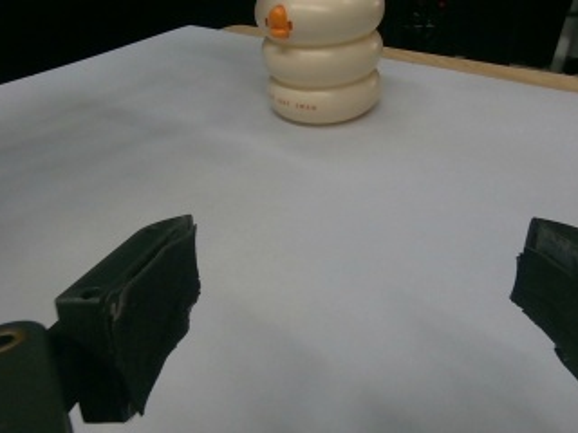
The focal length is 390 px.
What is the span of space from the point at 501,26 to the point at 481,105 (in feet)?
4.845

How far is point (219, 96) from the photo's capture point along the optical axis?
405mm

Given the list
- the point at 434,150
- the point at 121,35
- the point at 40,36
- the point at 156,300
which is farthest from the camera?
the point at 121,35

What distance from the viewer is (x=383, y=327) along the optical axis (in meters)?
0.177

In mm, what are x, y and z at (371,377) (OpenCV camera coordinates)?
(34, 67, 159)

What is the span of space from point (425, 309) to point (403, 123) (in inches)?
7.50

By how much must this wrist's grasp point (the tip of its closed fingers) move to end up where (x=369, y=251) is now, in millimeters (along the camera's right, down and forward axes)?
(27, 13, 103)

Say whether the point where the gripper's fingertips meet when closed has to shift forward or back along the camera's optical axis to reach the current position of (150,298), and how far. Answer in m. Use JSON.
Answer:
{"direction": "back", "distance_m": 0.038}

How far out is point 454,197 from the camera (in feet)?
0.792

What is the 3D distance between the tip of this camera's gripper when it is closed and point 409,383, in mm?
82

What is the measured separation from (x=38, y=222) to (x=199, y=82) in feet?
0.791

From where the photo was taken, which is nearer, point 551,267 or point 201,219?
point 551,267

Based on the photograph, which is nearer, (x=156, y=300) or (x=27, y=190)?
(x=156, y=300)

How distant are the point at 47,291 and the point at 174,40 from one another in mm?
477

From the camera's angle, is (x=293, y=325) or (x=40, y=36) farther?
(x=40, y=36)

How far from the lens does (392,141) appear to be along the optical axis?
30.1cm

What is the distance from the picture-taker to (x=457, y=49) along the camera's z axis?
167.6 centimetres

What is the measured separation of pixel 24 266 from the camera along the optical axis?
0.238 metres

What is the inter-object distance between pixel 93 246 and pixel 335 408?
174 millimetres

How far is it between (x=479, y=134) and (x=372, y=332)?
0.203 metres

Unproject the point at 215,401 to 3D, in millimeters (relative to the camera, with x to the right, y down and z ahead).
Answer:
(-29, 75, 161)

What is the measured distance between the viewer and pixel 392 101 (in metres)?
0.356

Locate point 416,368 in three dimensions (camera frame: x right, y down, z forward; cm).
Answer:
(5.3, 6.3, 15.9)

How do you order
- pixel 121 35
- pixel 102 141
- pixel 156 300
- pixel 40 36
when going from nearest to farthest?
pixel 156 300 < pixel 102 141 < pixel 40 36 < pixel 121 35

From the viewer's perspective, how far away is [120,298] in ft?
0.212

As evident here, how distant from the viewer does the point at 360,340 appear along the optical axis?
0.174m

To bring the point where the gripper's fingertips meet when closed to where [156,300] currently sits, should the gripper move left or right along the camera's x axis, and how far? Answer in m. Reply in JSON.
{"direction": "left", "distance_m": 0.042}
